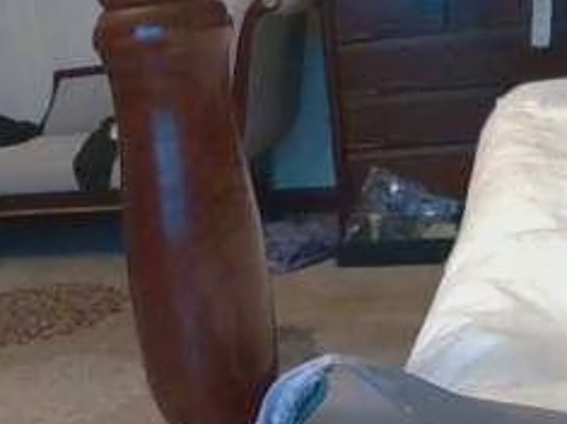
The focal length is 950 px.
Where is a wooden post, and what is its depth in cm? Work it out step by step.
Position in the image: (162, 32)
Endpoints: (108, 78), (228, 60)
Apparent span = √((228 - 108)² + (78 - 60)²) = 121 px
Real span ≈ 7.8 cm
Depth = focal length · real span / apparent span = 950 · 7.8 / 121 = 61.2 cm
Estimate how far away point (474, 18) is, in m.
2.931
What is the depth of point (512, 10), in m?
2.896
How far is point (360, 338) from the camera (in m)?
2.359
